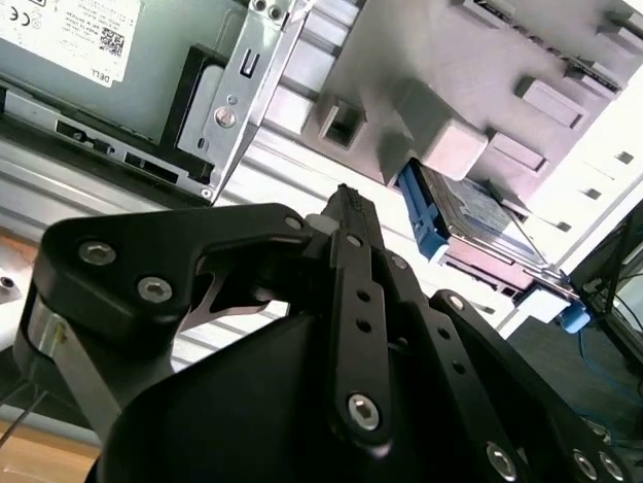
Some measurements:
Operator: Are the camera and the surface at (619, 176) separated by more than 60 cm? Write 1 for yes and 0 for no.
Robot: 0
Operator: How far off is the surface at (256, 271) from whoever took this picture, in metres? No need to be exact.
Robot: about 0.11 m
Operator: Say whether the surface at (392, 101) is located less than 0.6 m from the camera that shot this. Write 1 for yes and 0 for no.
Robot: 1
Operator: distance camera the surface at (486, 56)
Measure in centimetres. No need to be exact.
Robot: about 32 cm
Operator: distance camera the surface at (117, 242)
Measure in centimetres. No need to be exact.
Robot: about 8 cm
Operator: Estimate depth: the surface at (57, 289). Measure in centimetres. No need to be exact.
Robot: about 7 cm
